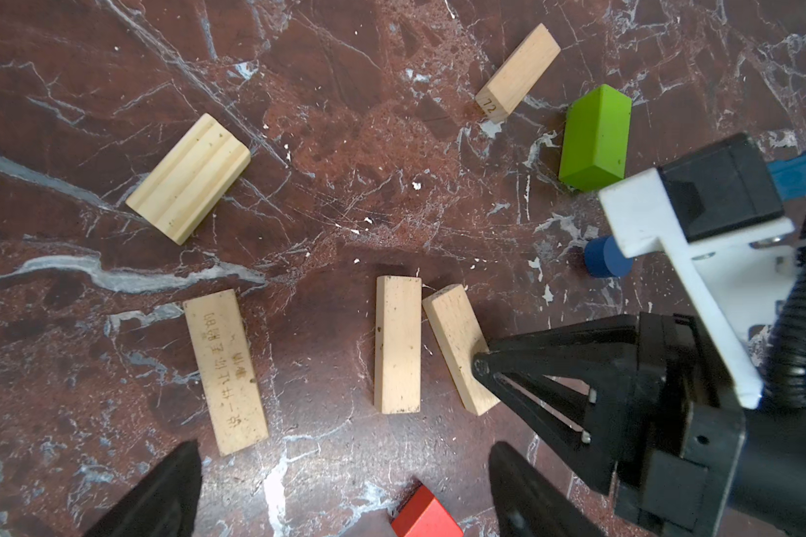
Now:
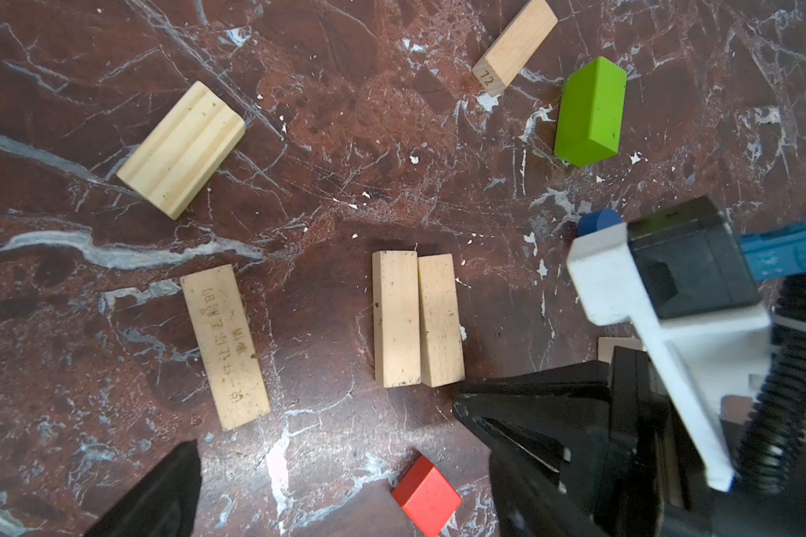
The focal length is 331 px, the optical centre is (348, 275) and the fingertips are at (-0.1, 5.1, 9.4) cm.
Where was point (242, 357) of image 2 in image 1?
[241, 382]
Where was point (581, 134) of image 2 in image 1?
[586, 160]
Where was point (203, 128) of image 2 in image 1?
[210, 157]
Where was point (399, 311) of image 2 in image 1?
[401, 337]
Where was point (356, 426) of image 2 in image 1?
[355, 453]
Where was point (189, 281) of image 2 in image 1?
[191, 306]
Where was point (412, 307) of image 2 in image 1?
[414, 333]
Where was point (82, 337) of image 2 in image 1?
[87, 359]
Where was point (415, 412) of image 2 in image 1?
[415, 440]
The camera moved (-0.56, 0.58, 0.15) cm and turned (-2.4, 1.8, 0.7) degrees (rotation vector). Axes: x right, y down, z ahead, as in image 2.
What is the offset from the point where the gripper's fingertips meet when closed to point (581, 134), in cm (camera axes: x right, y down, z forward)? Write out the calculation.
Match in image 1: (586, 160)
Lens distortion: small, but non-square pixels can throw off triangulation
Estimated depth: about 23.9 cm
Right of the camera: about 17.0 cm
Down from the camera: about -9.5 cm
Offset = (right, down, depth) - fingertips = (17.0, -9.5, 23.9) - (-0.1, 5.1, 9.4) = (17.1, -14.6, 14.5) cm
Between the fingers? no
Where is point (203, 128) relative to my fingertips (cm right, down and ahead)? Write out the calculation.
Match in image 1: (210, 157)
Lens distortion: small, but non-square pixels can throw off triangulation
Estimated depth: about 16.8 cm
Right of the camera: about -7.4 cm
Down from the camera: about -7.0 cm
Offset = (right, down, depth) - fingertips = (-7.4, -7.0, 16.8) - (-0.1, 5.1, 9.4) = (-7.3, -12.1, 7.4) cm
Between the fingers? no
